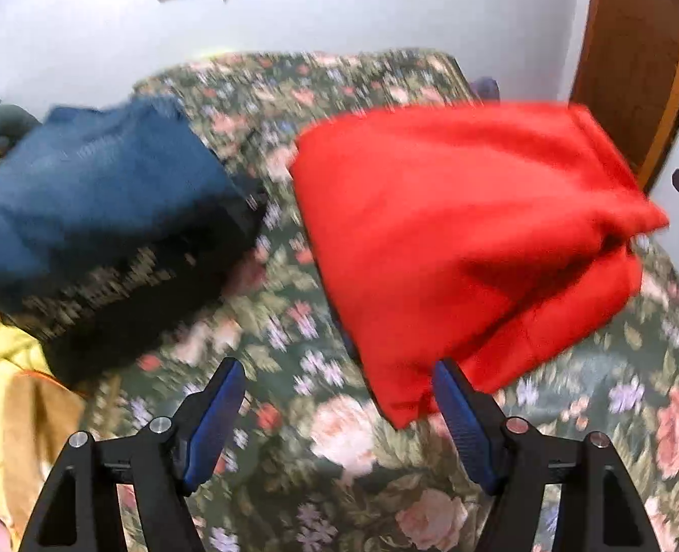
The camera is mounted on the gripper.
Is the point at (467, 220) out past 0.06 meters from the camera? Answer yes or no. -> Yes.
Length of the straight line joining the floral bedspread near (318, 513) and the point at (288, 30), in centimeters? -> Just about 143 centimeters.
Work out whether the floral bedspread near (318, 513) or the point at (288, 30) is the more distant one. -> Farther: the point at (288, 30)
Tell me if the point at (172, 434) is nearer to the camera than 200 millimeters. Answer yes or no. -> Yes.
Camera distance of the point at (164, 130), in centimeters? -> 19 centimeters, roughly.
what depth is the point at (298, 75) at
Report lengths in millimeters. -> The point at (298, 75) sits about 518 millimeters away.
